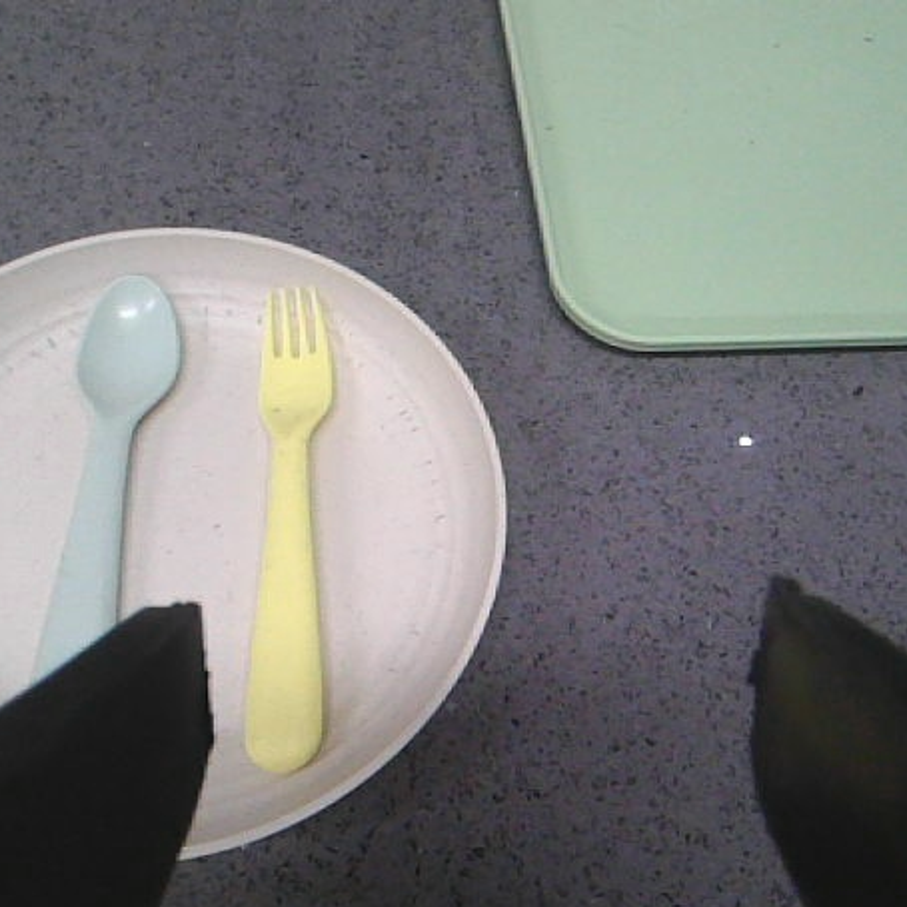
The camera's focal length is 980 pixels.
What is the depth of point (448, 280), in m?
0.38
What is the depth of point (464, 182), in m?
0.40
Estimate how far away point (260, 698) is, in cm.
28.1
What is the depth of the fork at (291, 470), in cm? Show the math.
Physical span ≈ 16.1 cm
Opposite edges: (283, 772), (297, 291)
Span in pixels = √((297 - 283)² + (772 - 291)²) = 481 px
Distance = focal length · physical span / span in pixels = 980 · 16.1 / 481 = 32.8 cm
